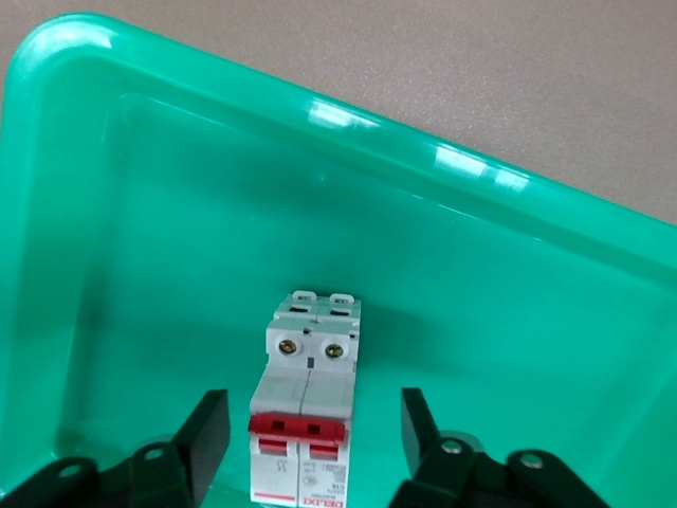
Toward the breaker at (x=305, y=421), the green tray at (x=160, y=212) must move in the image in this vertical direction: down.
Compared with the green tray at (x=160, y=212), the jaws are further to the right in the image.
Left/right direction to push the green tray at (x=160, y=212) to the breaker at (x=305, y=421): right.
